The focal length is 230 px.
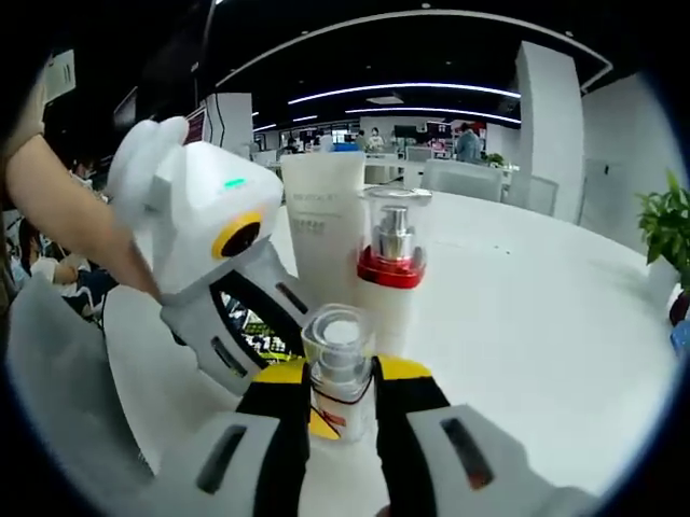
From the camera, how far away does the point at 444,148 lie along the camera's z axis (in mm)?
3953

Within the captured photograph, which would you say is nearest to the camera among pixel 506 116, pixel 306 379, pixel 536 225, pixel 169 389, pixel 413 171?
pixel 306 379

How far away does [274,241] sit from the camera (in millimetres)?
493

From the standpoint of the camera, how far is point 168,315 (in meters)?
0.091

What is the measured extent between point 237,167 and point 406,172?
92.20 inches

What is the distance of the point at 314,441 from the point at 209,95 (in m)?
5.062

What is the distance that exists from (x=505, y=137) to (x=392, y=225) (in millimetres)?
6181

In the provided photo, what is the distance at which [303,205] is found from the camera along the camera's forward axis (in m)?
0.139

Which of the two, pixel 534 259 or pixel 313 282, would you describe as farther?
pixel 534 259

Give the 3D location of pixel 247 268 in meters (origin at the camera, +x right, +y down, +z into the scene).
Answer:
(-0.059, 0.007, 0.132)

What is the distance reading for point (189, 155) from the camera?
0.072 metres

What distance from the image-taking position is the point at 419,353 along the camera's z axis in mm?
210

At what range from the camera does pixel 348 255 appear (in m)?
0.141

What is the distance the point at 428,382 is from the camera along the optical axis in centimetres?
7.5

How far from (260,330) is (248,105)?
513.9 centimetres

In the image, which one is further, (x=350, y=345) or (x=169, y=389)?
(x=169, y=389)

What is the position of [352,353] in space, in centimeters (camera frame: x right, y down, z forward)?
(0.4, 4.2, 9.3)

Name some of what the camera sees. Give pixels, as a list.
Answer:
- small clear-capped white pump bottle (339, 372)
